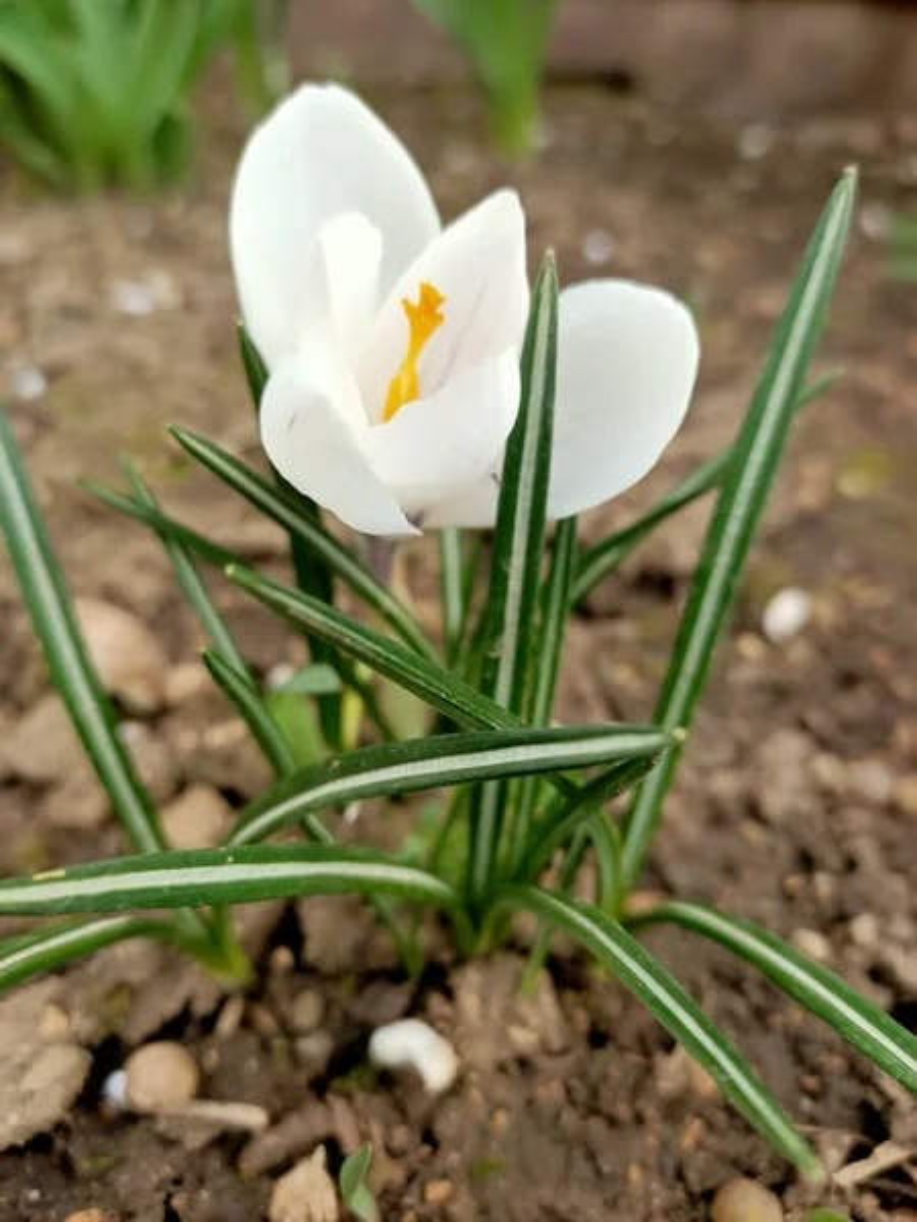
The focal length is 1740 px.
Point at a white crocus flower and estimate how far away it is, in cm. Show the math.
Position in the image: (426, 335)
Edge pixels: (235, 196), (634, 481)
Span in pixels = √((634 - 235)² + (481 - 196)²) = 490 px
True span ≈ 5.9 cm
Distance = focal length · true span / span in pixels = 1740 · 5.9 / 490 = 21.0 cm
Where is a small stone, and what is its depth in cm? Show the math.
Position in the image: (125, 654)
Edge pixels: (88, 599), (157, 707)
Span in pixels = √((157 - 88)² + (707 - 599)²) = 128 px
True span ≈ 2.1 cm
Distance = focal length · true span / span in pixels = 1740 · 2.1 / 128 = 28.5 cm
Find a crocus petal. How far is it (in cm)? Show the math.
Position in the image: (308, 196)
Edge pixels: (251, 335), (367, 108)
Span in pixels = √((367 - 251)² + (335 - 108)²) = 255 px
True span ≈ 3.1 cm
Distance = focal length · true span / span in pixels = 1740 · 3.1 / 255 = 21.2 cm
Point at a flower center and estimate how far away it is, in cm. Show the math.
Position in the image: (416, 345)
Edge pixels: (392, 418), (433, 286)
Span in pixels = √((433 - 392)² + (418 - 286)²) = 138 px
True span ≈ 1.6 cm
Distance = focal length · true span / span in pixels = 1740 · 1.6 / 138 = 20.2 cm
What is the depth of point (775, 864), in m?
0.267
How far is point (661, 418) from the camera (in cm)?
20.7
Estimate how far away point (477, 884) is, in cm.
23.1
